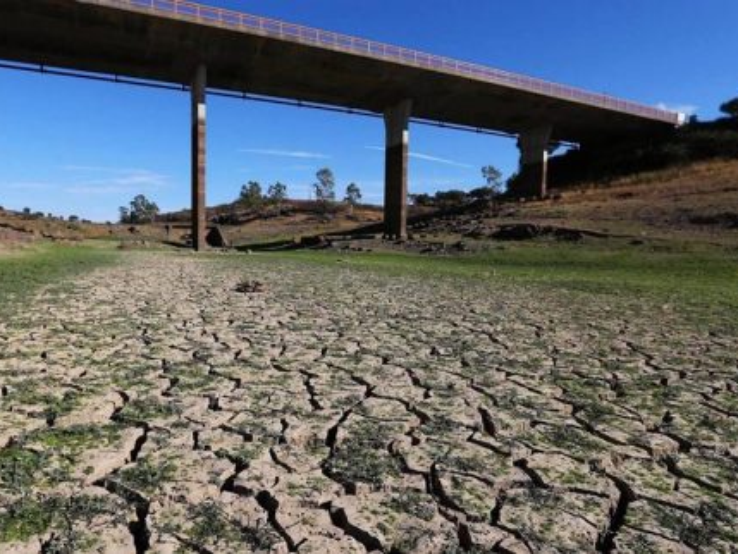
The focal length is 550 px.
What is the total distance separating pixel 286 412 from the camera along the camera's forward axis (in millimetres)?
3539

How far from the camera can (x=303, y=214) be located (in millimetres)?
53284

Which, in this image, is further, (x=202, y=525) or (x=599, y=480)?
(x=599, y=480)

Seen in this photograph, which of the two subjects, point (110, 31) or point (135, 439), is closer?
point (135, 439)

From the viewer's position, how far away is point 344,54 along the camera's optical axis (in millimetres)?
28618

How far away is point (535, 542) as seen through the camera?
2265 millimetres

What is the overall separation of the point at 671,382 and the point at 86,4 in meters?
25.1

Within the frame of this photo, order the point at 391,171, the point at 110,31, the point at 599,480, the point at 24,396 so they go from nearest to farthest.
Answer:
1. the point at 599,480
2. the point at 24,396
3. the point at 110,31
4. the point at 391,171

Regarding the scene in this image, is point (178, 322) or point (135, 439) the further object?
point (178, 322)

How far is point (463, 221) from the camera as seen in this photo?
3587cm

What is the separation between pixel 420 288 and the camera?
1098 centimetres

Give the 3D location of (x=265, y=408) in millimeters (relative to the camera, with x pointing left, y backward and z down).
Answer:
(683, -3580, 867)

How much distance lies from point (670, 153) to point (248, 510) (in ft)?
163

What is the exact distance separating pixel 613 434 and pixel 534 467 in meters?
0.80

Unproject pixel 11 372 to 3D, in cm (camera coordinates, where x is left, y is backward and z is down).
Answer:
(273, -397, 73)

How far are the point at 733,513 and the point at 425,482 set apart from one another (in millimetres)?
1333

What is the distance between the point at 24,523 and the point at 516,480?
2.21 m

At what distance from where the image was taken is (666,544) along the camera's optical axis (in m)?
2.32

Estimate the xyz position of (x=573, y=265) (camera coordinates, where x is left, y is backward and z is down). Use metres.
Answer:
(-6.52, -18.43, -0.36)

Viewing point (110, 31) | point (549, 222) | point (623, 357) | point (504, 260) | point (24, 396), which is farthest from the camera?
point (549, 222)

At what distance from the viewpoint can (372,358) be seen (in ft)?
16.7

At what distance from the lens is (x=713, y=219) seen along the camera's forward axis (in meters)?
24.5

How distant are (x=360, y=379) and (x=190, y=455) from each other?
1.80 metres
